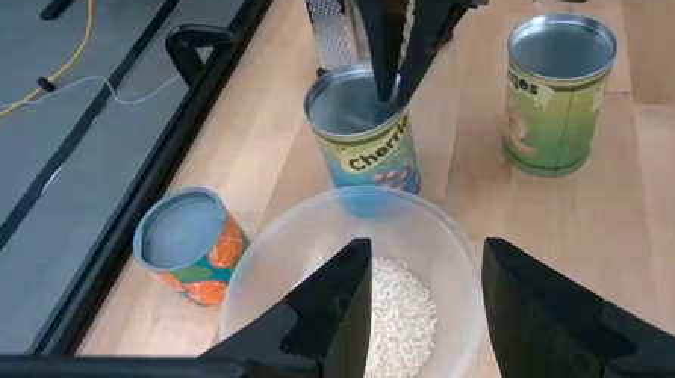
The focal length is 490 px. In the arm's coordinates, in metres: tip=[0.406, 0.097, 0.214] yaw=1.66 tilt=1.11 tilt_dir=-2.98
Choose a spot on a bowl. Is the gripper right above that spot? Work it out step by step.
Bowl: pixel (403, 330)
Going straight down, the gripper lands: below the image
Error right in the image ~ -0.026 m
Error up in the image ~ 0.077 m
Image right, in the arm's axes = (cos(yaw), sin(yaw)) = (cos(1.66), sin(1.66)) = (-0.089, 0.996)
Image up, in the arm's axes = (-sin(yaw), cos(yaw)) = (-0.996, -0.089)
Move = error right * image right + error up * image up = -0.026 * (-0.089, 0.996) + 0.077 * (-0.996, -0.089) = (-0.074, -0.033) m
Target = tip + move = (0.406, 0.097) + (-0.074, -0.033) = (0.332, 0.064) m
Length of the move = sqrt((-0.074)**2 + (-0.033)**2) = 0.081 m
Lined up (within 0.02 m)? 0.081 >= 0.02, so no
